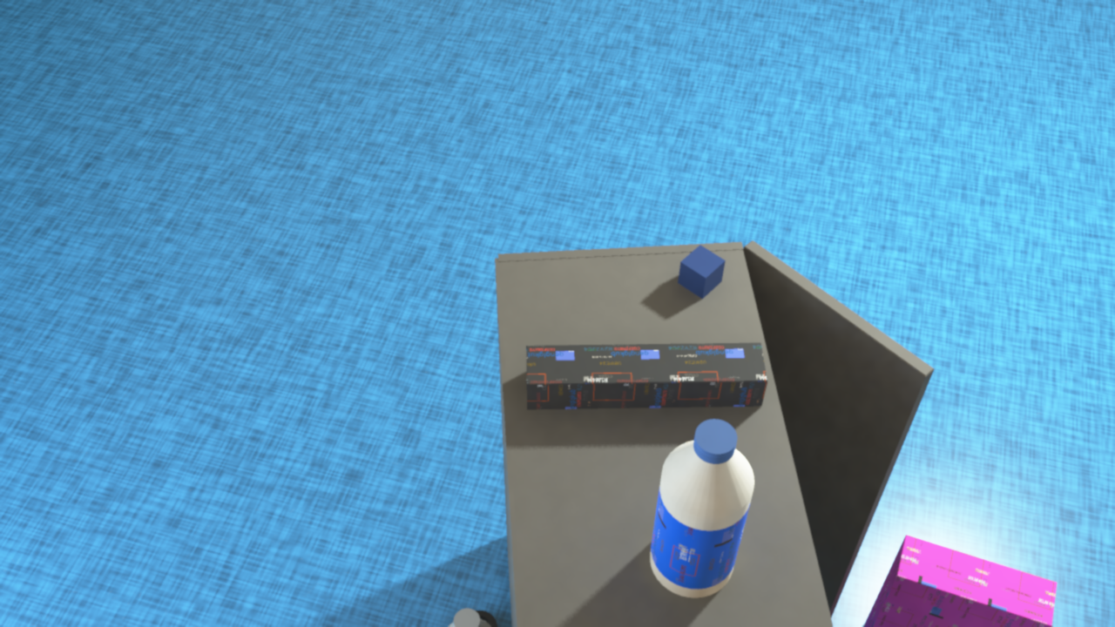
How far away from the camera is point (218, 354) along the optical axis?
1.839 m

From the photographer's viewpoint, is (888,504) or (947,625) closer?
(947,625)

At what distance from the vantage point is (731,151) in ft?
7.032

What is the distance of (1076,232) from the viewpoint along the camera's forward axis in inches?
79.71

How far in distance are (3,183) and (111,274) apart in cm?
31.3

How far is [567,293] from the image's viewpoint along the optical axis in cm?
118.2

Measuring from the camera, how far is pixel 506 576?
63.22 inches

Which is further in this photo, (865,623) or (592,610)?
(865,623)

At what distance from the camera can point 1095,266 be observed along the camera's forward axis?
6.482 ft

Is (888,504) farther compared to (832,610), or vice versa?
(888,504)

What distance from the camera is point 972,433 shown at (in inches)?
69.35

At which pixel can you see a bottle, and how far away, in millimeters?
(701, 512), 878 millimeters

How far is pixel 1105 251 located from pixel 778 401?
115.5 cm

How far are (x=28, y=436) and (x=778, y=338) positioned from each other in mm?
1112

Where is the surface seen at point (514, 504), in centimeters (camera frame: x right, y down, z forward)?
(-3.7, 16.3, 102.9)

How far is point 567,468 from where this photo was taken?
3.456ft

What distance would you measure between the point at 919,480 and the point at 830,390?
1.774 feet

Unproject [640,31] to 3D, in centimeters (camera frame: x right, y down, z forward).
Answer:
(16.3, -55.1, 236.0)
